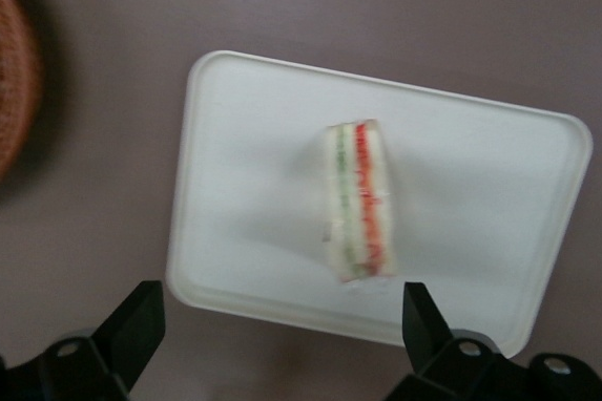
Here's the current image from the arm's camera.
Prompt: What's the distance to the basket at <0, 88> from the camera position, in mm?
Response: 382 mm

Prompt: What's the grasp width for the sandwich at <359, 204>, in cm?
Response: 5.6 cm

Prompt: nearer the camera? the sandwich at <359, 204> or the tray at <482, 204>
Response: the sandwich

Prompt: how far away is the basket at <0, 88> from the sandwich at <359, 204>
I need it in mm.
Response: 352 mm

